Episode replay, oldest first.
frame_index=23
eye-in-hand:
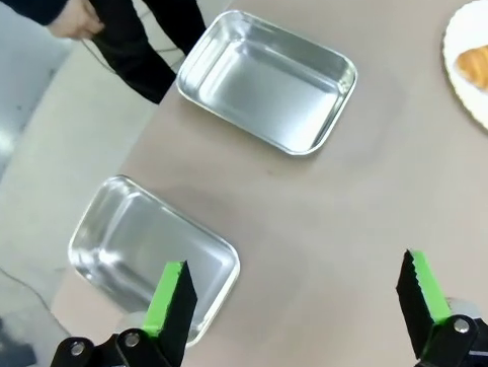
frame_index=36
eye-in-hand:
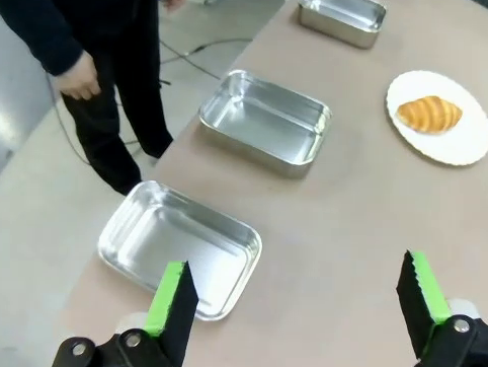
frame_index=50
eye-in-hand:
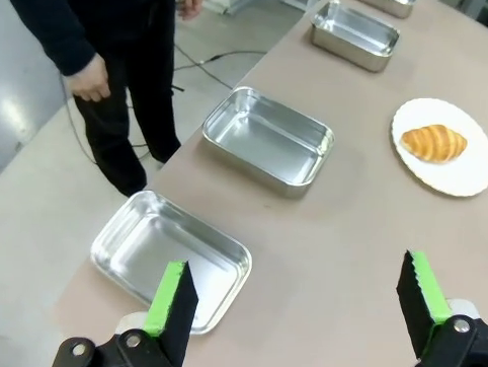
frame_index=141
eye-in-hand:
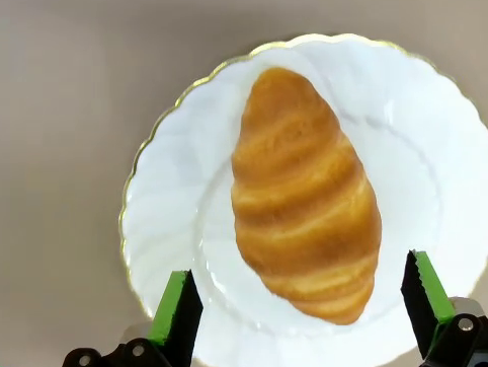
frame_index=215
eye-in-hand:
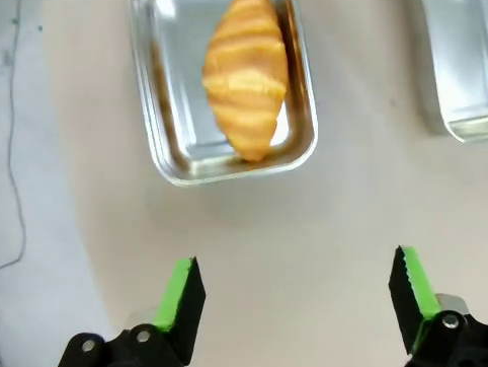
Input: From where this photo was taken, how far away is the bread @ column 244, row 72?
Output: Roughly 26.8 centimeters.
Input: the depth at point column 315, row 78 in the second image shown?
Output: 65.3 centimeters.
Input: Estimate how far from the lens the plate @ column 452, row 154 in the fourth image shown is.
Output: Estimated at 17.8 centimeters.
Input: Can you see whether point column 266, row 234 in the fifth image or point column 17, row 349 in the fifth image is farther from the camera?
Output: Probably point column 17, row 349 in the fifth image.
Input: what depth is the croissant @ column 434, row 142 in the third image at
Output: Close to 57.4 centimeters.
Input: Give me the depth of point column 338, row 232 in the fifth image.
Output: Roughly 34.5 centimeters from the viewpoint.
